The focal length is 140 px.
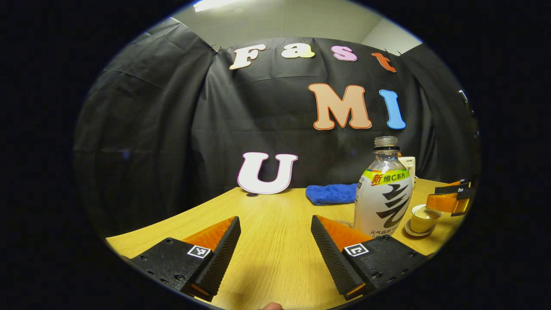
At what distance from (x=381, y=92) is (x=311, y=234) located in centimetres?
97.3

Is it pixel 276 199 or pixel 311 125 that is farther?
pixel 311 125

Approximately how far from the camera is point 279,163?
746 mm

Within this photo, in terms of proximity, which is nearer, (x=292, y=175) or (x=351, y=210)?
(x=351, y=210)

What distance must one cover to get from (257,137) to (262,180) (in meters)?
0.273

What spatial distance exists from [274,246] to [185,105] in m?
0.828

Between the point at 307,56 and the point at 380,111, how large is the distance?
2.163ft

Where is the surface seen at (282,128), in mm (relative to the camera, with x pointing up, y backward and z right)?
(174, -735, 39)

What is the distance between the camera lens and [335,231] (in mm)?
99

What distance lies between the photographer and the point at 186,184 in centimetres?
64.3

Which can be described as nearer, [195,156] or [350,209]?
[350,209]

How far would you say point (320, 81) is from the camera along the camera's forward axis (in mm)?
695

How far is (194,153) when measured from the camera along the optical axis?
0.676 meters

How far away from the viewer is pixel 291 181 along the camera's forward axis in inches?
28.58

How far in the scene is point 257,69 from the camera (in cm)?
73.5

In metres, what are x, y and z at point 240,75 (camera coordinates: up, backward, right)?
(0.613, -0.743, -0.226)

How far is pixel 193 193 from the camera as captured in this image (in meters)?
0.683

